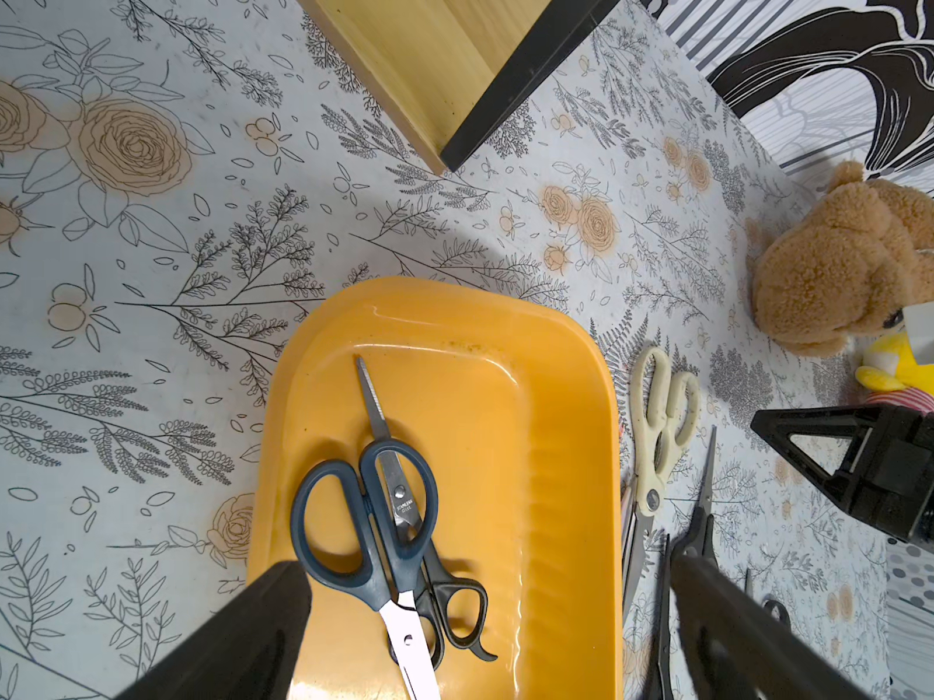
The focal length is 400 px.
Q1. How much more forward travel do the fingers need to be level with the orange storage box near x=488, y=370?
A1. 148 mm

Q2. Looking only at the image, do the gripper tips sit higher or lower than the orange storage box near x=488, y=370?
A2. lower

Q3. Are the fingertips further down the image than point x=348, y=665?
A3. no

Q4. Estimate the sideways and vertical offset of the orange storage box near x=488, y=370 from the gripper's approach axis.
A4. right: 5 mm and down: 30 mm

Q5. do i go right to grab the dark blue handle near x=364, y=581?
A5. no

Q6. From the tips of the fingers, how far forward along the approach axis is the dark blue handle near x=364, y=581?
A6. 54 mm

